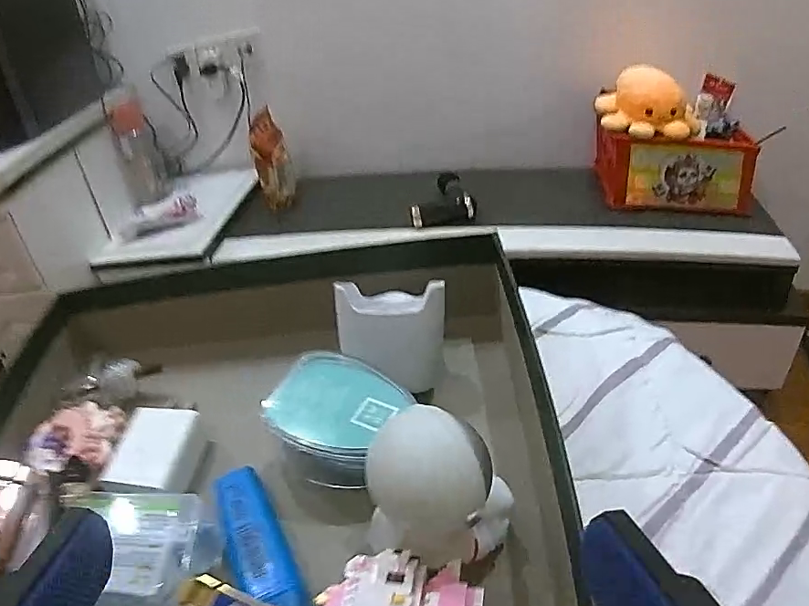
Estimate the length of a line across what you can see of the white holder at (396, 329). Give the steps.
True span ≈ 5.0 cm
Opposite edges: (339, 337), (443, 336)
Apparent span = √((443 - 339)² + (337 - 336)²) = 104 px
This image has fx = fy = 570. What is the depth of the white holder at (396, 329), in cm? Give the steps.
Distance = focal length · true span / apparent span = 570 · 5.0 / 104 = 27.4 cm
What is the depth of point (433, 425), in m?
0.184
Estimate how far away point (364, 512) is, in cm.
24.1
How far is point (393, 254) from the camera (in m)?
0.307
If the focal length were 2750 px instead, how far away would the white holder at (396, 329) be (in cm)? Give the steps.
Distance = focal length · true span / apparent span = 2750 · 5.0 / 104 = 132.2 cm
